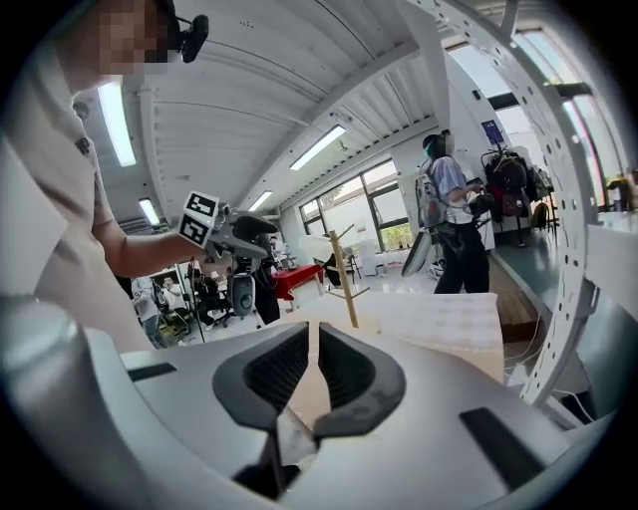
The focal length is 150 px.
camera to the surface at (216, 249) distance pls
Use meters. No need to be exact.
Approximately 0.26 m.
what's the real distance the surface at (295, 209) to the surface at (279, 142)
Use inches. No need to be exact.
Approximately 106 in.
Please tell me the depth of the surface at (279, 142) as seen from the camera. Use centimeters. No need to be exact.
Approximately 225 cm.
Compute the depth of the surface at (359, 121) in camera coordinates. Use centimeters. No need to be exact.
Approximately 213 cm.
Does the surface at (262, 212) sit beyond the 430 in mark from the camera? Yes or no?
No.
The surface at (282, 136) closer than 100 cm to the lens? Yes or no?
No.
